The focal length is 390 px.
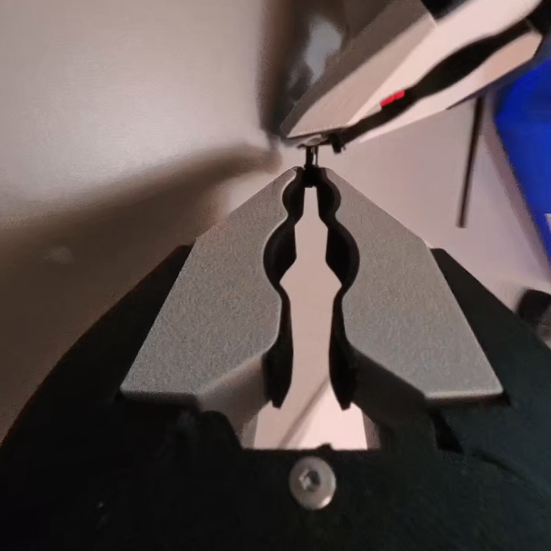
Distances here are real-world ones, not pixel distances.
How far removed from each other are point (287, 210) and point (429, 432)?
0.06 m

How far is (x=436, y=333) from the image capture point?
0.07m

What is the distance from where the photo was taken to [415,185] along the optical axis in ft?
0.70

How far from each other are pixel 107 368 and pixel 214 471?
2.8 centimetres

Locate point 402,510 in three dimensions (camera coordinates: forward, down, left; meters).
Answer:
(0.052, 0.027, -0.016)

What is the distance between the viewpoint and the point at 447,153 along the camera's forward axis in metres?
0.22

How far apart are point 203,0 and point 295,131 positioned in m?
0.05

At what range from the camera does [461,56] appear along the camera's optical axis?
0.429 ft

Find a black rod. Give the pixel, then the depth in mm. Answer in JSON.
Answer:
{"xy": [471, 161], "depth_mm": 238}

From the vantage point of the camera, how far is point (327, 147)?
17.0cm

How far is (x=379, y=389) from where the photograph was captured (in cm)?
7.1

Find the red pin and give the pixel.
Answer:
(393, 99)

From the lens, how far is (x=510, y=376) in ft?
0.22

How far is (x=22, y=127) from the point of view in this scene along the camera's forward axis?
0.11 meters

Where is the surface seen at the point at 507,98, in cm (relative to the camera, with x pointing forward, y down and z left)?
(23.7, -12.1, -15.9)

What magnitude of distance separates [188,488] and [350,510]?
0.066 ft
